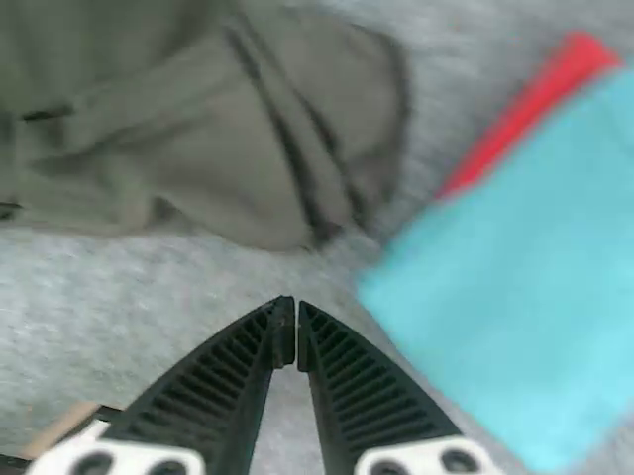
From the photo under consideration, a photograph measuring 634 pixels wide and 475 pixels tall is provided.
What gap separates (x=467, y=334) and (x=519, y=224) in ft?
0.18

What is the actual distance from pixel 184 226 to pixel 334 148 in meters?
0.09

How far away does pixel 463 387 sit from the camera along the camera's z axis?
21.5 cm

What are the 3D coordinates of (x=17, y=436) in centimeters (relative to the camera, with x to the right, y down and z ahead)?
(-18.1, 11.6, 25.9)

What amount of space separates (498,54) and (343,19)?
7.9cm

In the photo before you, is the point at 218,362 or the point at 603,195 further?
the point at 603,195

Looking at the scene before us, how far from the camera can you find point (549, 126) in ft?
0.65

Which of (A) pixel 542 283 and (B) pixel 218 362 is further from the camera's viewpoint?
(A) pixel 542 283

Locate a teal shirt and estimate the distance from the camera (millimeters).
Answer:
(514, 288), 206 millimeters

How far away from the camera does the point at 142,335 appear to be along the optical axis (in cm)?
24.6

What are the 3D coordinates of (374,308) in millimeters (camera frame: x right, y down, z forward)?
(22, 32, 202)

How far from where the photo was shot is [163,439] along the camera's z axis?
7.8 cm

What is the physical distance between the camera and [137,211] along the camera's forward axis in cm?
21.2

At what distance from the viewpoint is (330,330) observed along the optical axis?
0.400 feet

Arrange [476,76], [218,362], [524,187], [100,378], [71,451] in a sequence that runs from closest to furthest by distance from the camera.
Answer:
1. [71,451]
2. [218,362]
3. [524,187]
4. [476,76]
5. [100,378]

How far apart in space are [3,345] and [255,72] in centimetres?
19.9

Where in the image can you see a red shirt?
[541, 88]

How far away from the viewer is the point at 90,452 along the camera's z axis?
0.236 feet

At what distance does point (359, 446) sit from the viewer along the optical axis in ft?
0.27
